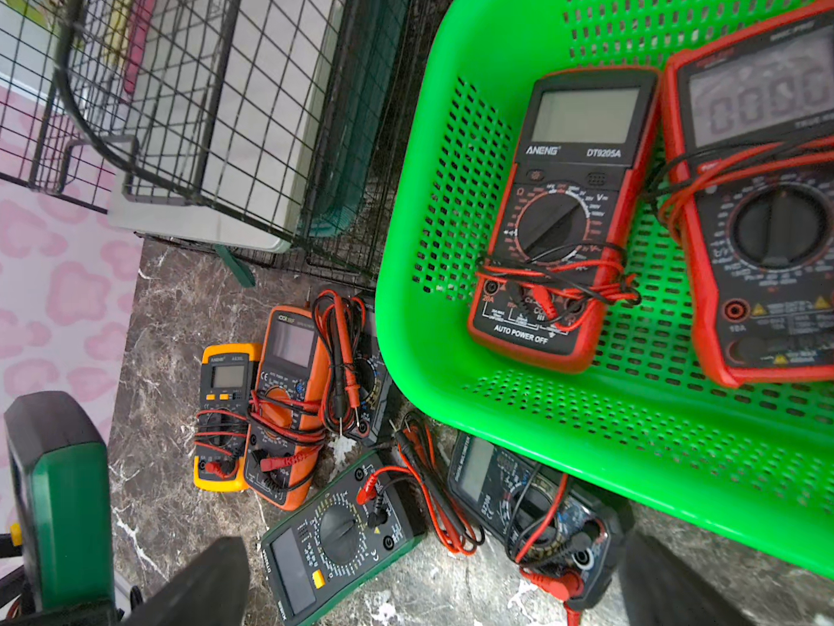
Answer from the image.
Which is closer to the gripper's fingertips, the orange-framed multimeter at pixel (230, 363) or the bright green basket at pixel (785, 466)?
bright green basket
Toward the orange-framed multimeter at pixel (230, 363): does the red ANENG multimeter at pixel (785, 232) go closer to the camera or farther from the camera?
farther
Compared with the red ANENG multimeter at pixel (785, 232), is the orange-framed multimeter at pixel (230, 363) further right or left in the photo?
left
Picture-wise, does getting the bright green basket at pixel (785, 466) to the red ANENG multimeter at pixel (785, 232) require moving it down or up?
up
